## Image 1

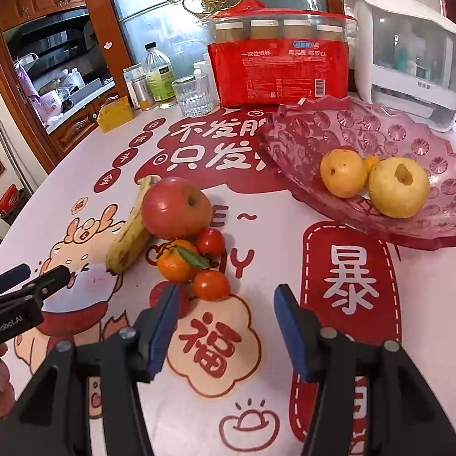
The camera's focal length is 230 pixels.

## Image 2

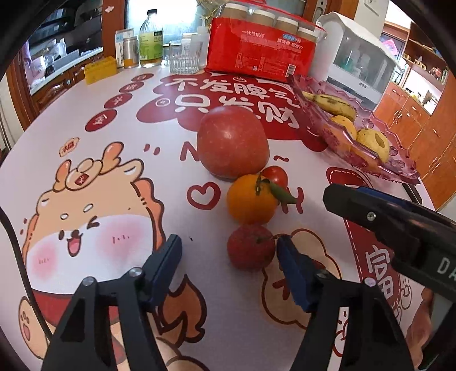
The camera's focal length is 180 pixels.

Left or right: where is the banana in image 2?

right

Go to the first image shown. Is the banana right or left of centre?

left

